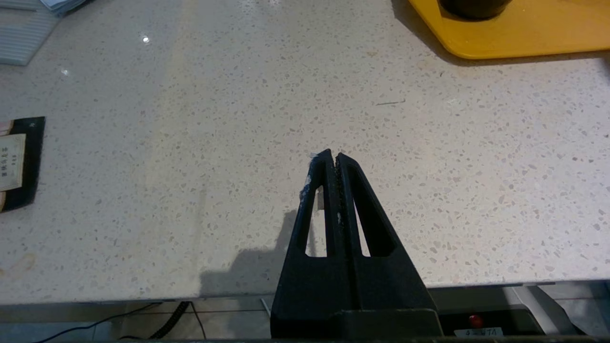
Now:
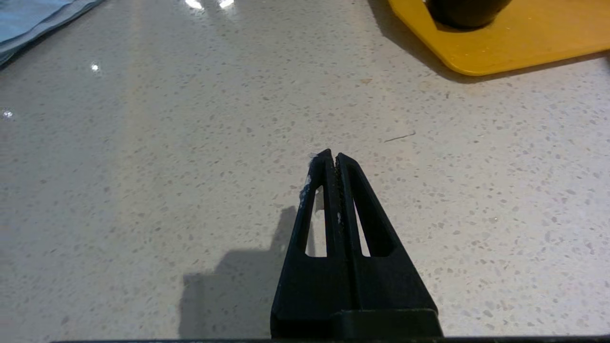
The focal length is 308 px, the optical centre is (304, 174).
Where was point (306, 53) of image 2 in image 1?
[324, 25]
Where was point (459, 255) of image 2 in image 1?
[420, 202]
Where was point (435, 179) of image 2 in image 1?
[414, 140]
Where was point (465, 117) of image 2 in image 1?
[452, 94]
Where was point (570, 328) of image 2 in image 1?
[501, 272]
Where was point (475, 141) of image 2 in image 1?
[457, 114]
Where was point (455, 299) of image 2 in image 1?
[409, 235]
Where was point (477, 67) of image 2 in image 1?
[471, 52]
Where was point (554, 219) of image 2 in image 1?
[511, 186]
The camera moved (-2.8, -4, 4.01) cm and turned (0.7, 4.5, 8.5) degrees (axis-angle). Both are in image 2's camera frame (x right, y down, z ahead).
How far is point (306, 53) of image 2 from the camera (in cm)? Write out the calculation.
Match in image 1: (324, 25)
Lens distortion: small
With the camera's turn undone = (324, 25) rotated by (-0.7, -4.5, -8.5) degrees = (278, 30)
Shift in x = 278 - 306 = -28 px
Pixels from centre = 278 - 304 = -26 px
Depth = (focal length * move right - pixels from centre * move ahead) / shift = (308 * (-2.8) - (-26) * 4.01) / (-28) = (-862.4 - (-104.26)) / (-28) = -758.14 / (-28) = 27.1 cm
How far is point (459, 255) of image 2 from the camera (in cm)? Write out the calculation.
Match in image 1: (420, 202)
Lens distortion: small
With the camera's turn undone = (420, 202) rotated by (-0.7, -4.5, -8.5) degrees = (396, 190)
Shift in y = 190 - 255 = -65 px
Pixels from centre = 190 - 174 = 16 px
Depth = (focal length * move down - pixels from centre * move ahead) / shift = (308 * (-4) - 16 * 4.01) / (-65) = (-1232 - 64.16) / (-65) = -1296.16 / (-65) = 19.9 cm
